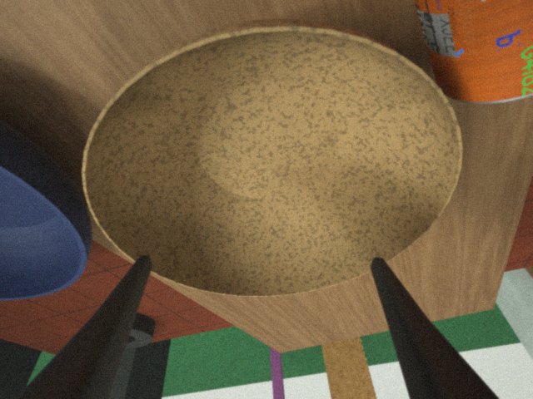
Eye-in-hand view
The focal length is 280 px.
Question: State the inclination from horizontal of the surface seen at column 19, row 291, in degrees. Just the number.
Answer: 87

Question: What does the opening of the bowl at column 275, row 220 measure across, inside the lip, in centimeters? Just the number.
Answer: 15.9

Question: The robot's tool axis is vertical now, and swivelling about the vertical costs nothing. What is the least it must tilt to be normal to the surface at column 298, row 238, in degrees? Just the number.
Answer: 49

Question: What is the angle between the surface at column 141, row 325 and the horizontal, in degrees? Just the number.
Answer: 90

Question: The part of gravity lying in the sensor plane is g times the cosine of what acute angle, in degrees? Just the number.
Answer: 44

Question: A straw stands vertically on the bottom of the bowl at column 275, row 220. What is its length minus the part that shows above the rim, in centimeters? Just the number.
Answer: 5.5

